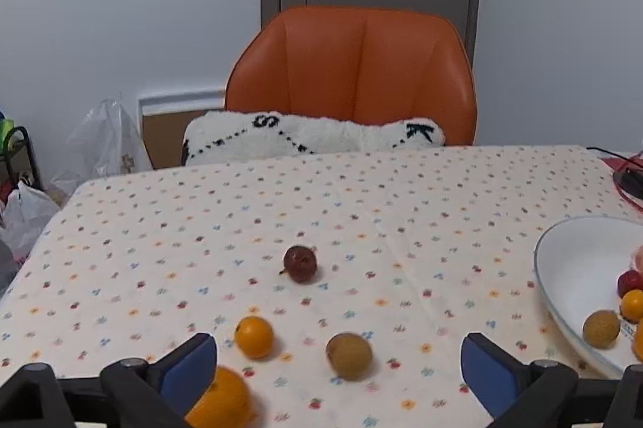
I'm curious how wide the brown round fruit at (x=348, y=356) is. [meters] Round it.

Close to 0.03 meters.

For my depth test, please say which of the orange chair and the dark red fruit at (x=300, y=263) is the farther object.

Probably the orange chair.

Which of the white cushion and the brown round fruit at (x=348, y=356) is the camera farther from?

The white cushion sits farther back.

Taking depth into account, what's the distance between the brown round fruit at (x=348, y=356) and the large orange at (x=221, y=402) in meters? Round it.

roughly 0.08 meters

